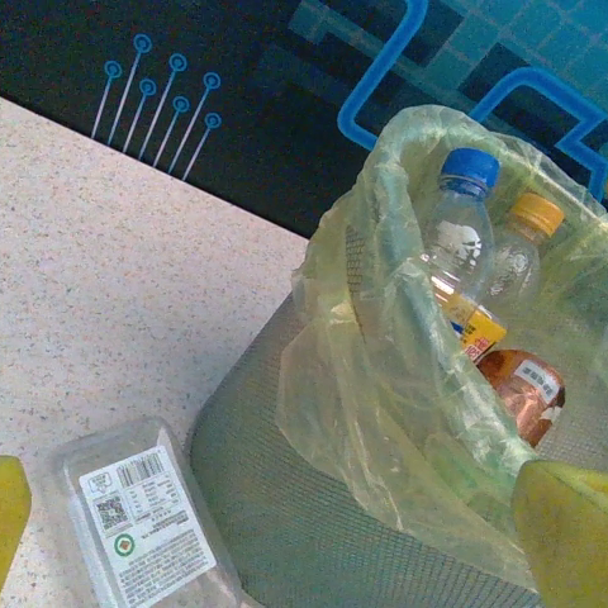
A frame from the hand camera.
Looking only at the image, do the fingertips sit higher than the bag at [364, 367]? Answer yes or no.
no
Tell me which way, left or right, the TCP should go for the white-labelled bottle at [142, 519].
left
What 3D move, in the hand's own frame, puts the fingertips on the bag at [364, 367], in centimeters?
right 3.5, then down 3.1, then forward 8.4
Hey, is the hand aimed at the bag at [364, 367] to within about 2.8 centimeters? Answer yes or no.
no
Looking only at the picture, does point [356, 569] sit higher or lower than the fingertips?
lower
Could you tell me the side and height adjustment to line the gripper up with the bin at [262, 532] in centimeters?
left 0.3, then down 17.8
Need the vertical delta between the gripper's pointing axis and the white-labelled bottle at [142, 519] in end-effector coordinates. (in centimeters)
down 18.6
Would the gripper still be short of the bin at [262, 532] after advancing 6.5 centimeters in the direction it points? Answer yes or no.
yes
